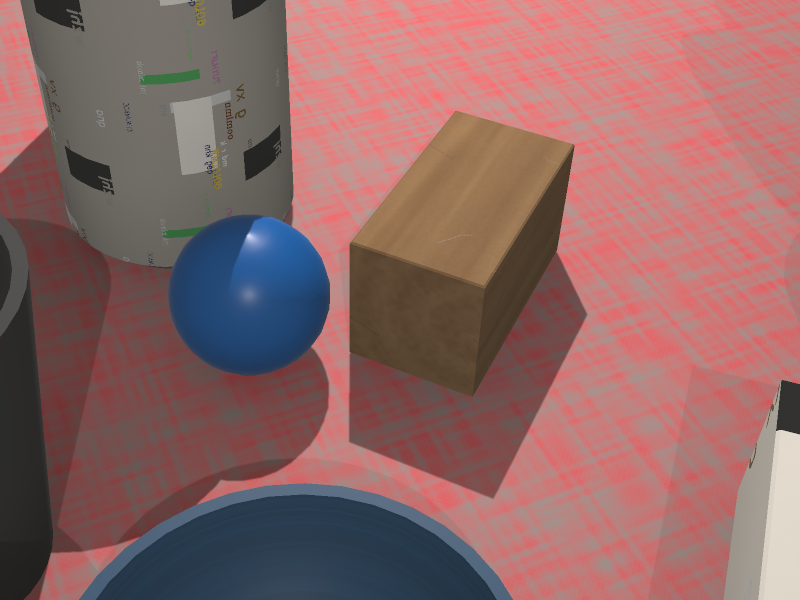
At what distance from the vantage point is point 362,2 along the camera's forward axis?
0.458 meters

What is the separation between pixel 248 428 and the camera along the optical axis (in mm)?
290

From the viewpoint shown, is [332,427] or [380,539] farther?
[332,427]

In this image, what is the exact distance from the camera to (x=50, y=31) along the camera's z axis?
0.281m

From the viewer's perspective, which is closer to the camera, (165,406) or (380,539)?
(380,539)

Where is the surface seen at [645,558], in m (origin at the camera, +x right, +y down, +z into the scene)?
(0.059, 0.062, 0.264)

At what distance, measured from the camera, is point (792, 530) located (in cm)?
21.9

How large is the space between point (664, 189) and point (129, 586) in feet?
0.739

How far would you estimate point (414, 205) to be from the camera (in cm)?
29.5

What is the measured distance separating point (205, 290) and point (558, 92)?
0.189 meters

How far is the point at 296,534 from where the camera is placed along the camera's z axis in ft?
0.794

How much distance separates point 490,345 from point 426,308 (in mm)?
25

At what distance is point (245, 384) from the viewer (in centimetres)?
30.1

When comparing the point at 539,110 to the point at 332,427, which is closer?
the point at 332,427

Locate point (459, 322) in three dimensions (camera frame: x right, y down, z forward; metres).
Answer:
(0.015, 0.006, 0.284)

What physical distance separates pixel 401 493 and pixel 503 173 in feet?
0.305

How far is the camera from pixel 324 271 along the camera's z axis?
0.957ft
